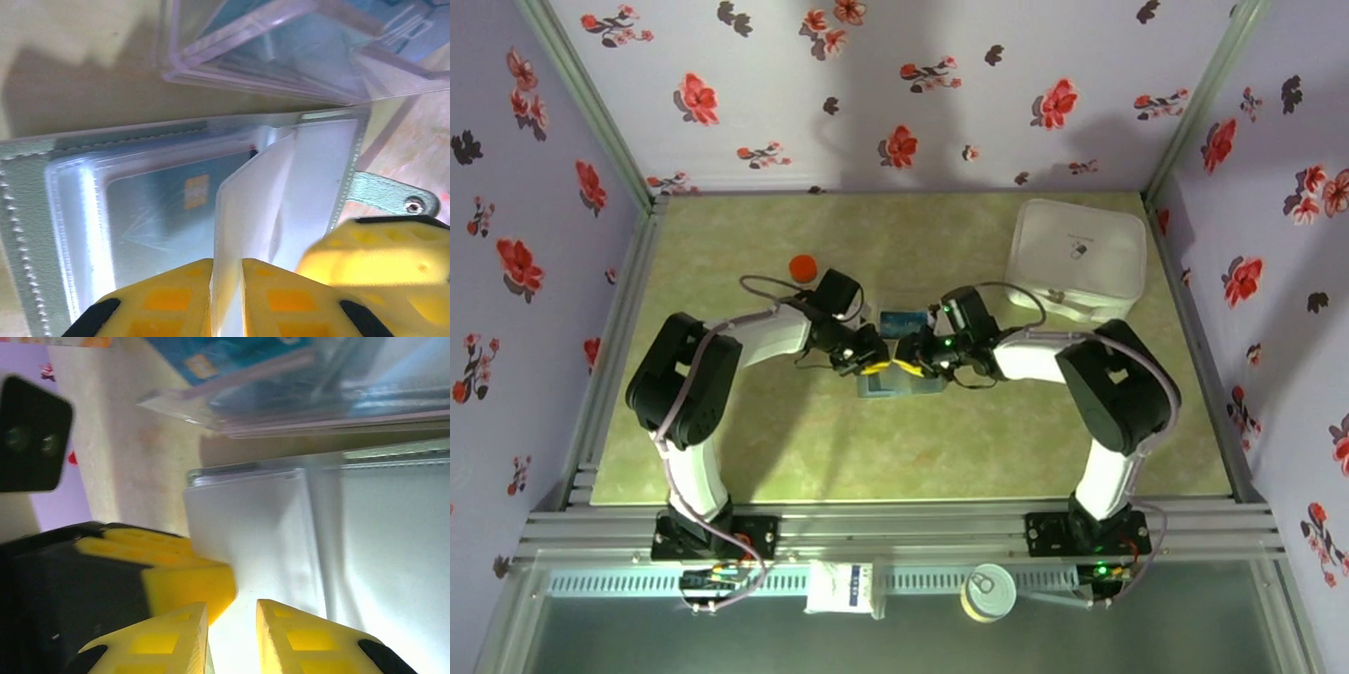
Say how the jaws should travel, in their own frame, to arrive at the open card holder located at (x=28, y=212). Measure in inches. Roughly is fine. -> Left: 2 in, then up: 1 in, then back: 1 in.
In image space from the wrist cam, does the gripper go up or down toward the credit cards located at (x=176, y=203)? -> Up.
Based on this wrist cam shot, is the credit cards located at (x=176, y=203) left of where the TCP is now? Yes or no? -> Yes.
